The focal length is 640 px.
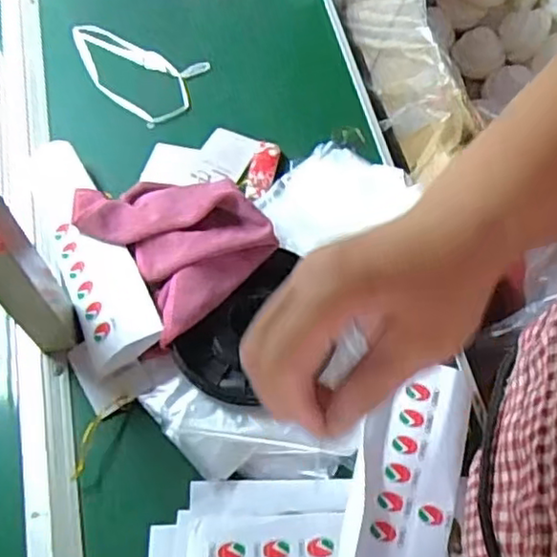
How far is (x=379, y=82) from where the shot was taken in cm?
72.3

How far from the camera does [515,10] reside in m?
1.031

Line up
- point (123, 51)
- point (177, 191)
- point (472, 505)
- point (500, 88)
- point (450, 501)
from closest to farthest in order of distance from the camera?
point (472, 505), point (450, 501), point (177, 191), point (123, 51), point (500, 88)

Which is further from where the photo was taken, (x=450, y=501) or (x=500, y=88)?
(x=500, y=88)

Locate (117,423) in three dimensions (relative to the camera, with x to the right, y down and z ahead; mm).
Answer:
(-127, 116, 521)

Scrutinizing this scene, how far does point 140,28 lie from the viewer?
75.4cm

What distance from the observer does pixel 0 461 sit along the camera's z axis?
55.0 centimetres

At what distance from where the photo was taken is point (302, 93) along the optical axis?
0.769 m

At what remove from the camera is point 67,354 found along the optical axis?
1.837 ft

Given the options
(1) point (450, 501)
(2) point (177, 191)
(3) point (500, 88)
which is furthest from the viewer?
(3) point (500, 88)

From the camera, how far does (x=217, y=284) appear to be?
1.787 feet

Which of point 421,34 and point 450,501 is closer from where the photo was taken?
point 450,501

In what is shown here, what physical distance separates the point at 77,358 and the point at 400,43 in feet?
1.471

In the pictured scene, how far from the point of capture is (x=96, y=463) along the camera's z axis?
1.648ft

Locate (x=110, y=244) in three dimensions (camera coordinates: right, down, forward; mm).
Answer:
(-144, -29, 570)

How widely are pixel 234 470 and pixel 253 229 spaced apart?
20.1 centimetres

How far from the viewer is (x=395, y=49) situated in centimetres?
68.8

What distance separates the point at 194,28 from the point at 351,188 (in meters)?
0.290

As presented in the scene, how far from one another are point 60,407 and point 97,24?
463 millimetres

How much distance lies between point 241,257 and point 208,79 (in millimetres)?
277

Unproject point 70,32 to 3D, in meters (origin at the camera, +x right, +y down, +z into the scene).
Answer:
(-0.239, -0.283, 0.771)

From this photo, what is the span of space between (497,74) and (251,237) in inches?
25.41
